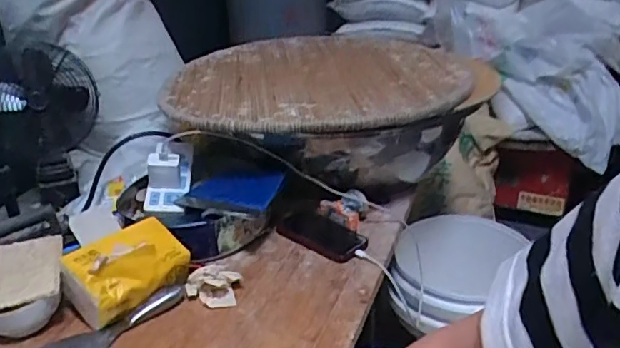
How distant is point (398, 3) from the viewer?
1684 mm

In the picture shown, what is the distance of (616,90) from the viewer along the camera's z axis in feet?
5.424

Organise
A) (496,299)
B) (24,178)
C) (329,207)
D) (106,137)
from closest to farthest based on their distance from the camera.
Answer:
(496,299), (329,207), (24,178), (106,137)

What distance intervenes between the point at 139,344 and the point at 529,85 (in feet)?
4.472

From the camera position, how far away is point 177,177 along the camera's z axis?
102.0 centimetres

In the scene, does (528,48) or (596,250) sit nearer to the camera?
(596,250)

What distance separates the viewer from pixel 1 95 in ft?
3.397

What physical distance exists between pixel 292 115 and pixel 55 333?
467mm

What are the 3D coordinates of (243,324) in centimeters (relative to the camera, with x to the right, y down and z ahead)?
(-9.1, 20.8, 77.1)

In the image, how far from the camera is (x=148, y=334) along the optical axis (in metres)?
0.755

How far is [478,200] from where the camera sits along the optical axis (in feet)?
5.503

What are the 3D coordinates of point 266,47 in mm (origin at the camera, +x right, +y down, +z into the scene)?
(-94, -271, 1200)

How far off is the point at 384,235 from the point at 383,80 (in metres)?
0.300

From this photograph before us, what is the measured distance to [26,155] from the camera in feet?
3.584

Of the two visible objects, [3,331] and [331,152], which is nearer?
[3,331]

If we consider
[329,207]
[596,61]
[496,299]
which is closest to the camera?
[496,299]

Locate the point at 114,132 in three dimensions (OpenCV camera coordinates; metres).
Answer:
(-0.443, -0.095, 1.274)

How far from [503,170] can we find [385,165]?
0.861 m

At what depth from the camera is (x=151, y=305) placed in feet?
2.593

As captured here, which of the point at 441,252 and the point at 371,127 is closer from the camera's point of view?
the point at 371,127

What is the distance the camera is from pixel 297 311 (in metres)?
0.801

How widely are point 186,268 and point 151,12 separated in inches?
32.85

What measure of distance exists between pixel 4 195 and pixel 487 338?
39.81 inches
